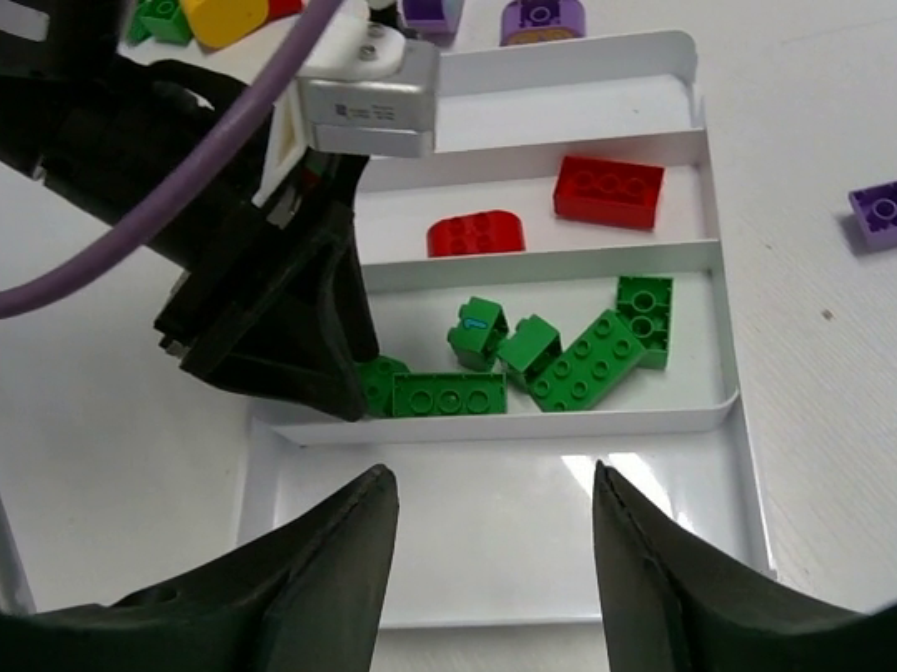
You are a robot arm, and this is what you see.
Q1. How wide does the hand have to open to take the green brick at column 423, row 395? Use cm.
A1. 2.4

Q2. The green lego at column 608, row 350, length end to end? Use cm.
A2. 6.3

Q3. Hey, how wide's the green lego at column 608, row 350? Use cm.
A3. 3.1

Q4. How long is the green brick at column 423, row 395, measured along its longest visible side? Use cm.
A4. 6.4

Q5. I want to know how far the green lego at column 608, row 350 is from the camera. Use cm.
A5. 35.2

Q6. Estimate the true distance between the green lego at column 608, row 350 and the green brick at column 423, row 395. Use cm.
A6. 10.7

